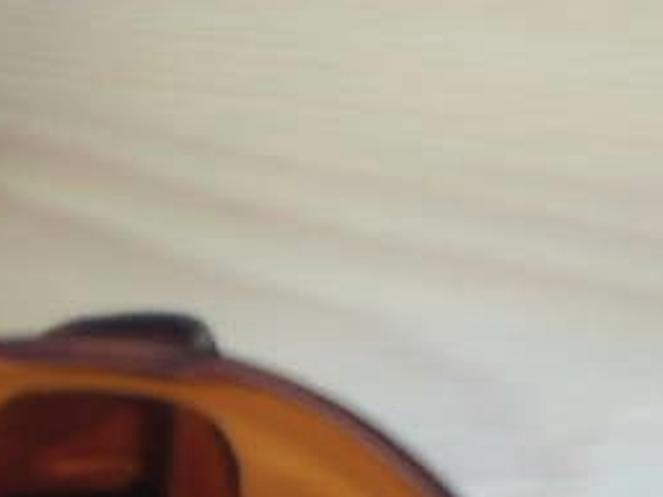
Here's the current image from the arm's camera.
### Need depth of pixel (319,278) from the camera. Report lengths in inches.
6.1 inches

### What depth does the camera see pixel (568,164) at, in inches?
6.2 inches

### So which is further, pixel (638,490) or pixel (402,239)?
pixel (402,239)

